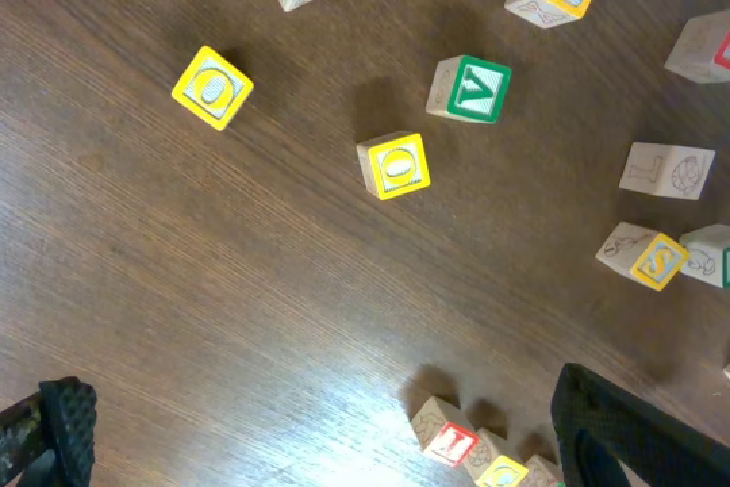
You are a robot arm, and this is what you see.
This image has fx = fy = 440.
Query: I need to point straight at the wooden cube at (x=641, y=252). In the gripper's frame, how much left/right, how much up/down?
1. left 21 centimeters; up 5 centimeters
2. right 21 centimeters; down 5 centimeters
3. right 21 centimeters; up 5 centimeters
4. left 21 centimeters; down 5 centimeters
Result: 2.
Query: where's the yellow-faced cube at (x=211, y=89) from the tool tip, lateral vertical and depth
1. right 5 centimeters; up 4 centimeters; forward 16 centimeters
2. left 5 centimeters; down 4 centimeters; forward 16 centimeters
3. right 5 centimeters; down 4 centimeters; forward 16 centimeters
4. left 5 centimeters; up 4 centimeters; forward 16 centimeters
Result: 4.
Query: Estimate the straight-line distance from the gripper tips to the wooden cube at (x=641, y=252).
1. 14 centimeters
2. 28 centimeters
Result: 2.
